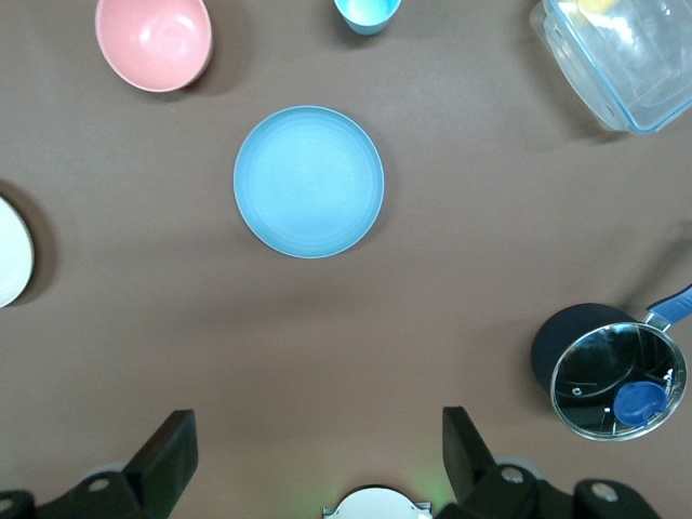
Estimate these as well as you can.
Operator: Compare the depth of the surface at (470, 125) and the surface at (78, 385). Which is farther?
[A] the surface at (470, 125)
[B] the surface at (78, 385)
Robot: B
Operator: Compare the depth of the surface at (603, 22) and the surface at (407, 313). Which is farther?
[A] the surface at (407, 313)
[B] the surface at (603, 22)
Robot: A
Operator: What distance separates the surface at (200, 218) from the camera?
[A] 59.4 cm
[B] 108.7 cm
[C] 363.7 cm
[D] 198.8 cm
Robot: A
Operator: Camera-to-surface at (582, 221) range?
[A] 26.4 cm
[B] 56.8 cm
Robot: B
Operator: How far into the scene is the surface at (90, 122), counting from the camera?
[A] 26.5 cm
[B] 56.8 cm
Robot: B
